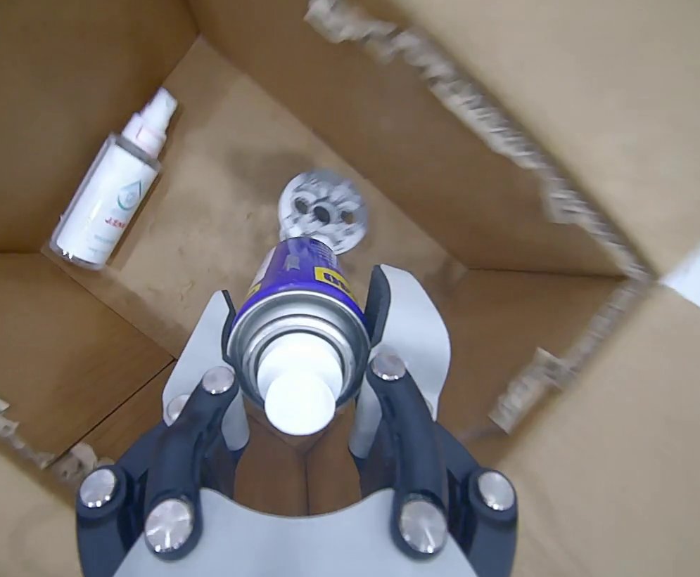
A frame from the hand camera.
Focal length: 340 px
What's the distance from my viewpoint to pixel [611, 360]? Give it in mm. 145 mm.
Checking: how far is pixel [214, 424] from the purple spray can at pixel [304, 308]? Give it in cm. 3.6 cm.
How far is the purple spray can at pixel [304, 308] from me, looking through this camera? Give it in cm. 9.3 cm.
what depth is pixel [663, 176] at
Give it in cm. 13.3 cm.
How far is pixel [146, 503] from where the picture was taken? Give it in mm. 60 mm.
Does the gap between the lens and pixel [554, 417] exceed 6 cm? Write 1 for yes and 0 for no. 1
